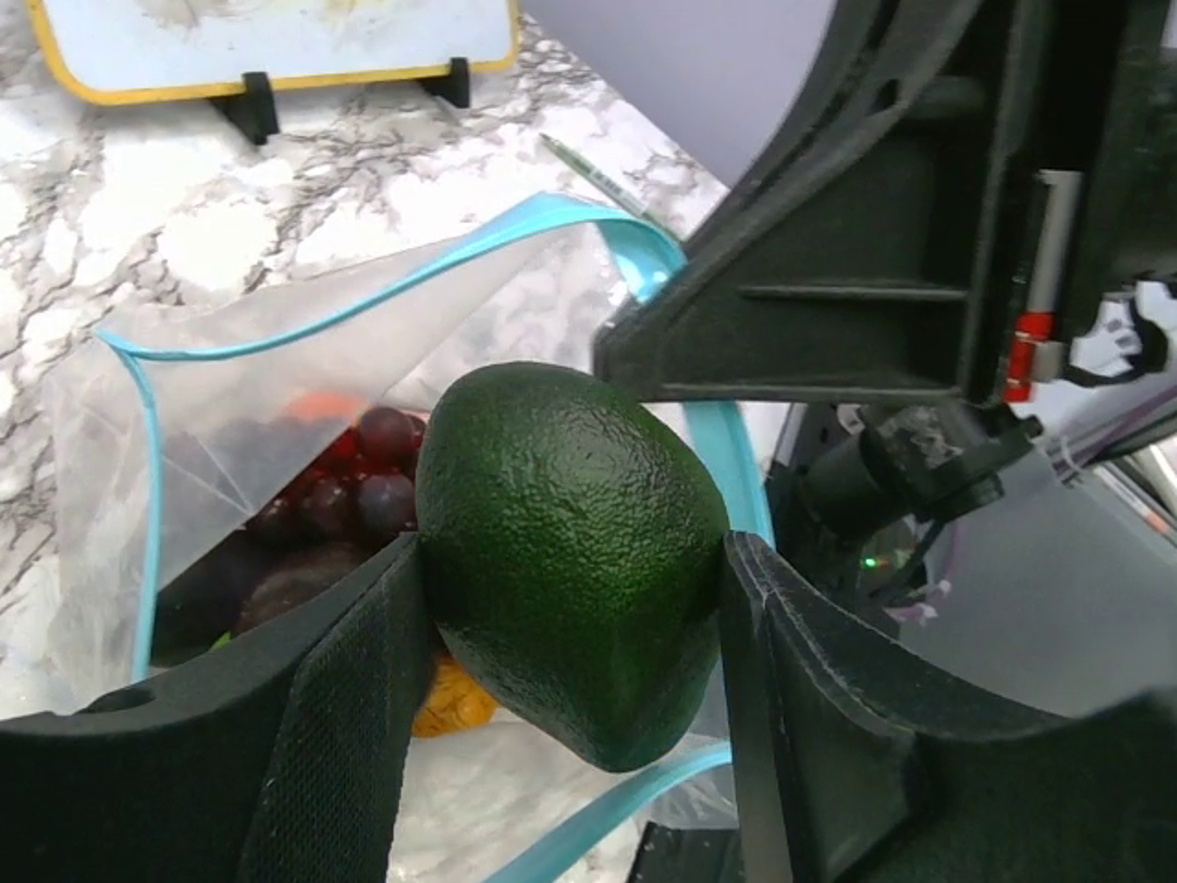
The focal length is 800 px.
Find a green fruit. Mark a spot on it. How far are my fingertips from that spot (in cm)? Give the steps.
Where the fingertips would meet: at (574, 551), depth ≈ 14.9 cm
Green fruit: at (571, 510), depth ≈ 12.6 cm
Forward = object depth − fingertip depth = 12.6 − 14.9 = -2.3 cm
Right of the fingertips ≈ 0.1 cm
Down from the fingertips ≈ -0.9 cm
Straight-line distance = √(forward² + right² + down²) = √((-2.3)² + 0.1² + (-0.9)²) = 2.5 cm
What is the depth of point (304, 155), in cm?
45.7
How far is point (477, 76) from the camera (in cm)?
57.9
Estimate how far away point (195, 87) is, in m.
0.405
